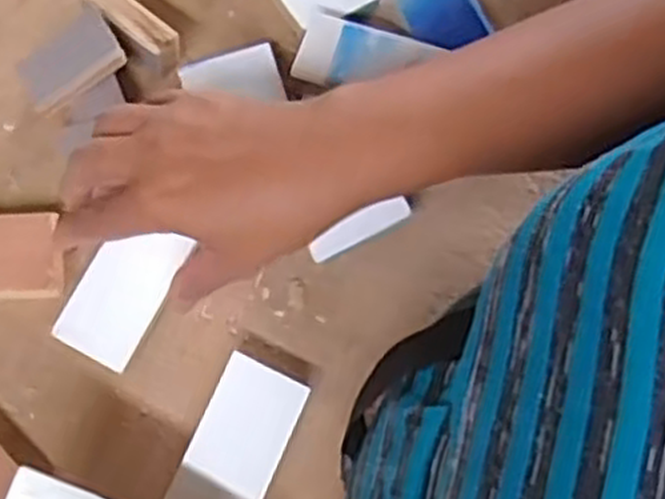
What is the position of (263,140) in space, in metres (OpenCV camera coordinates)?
(-0.031, -0.048, 0.378)

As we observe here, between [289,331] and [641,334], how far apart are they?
0.232 m

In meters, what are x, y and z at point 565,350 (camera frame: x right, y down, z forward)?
(0.069, 0.030, 0.277)

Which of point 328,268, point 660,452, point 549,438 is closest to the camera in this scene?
point 660,452

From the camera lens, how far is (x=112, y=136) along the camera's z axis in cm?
39.0

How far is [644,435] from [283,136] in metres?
0.197

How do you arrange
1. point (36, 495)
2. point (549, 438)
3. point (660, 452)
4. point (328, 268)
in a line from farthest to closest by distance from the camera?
point (328, 268), point (36, 495), point (549, 438), point (660, 452)

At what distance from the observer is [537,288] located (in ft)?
0.979

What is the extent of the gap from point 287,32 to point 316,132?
14.5 centimetres

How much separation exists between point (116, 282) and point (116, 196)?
6.5cm

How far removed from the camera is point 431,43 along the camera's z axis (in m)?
0.471

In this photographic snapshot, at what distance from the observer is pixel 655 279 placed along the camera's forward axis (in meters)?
0.259

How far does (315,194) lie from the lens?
37.8cm

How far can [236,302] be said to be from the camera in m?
0.460

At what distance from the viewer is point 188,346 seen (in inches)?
17.72

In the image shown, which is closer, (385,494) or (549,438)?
(549,438)

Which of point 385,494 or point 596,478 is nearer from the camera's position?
point 596,478

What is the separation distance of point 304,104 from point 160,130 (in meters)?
0.066

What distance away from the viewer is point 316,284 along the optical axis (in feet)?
1.532

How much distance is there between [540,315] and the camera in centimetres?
29.2

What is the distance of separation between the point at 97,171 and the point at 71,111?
8.9cm

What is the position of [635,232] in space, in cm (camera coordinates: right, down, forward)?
(8.8, -0.5, 27.5)

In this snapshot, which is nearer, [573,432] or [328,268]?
[573,432]
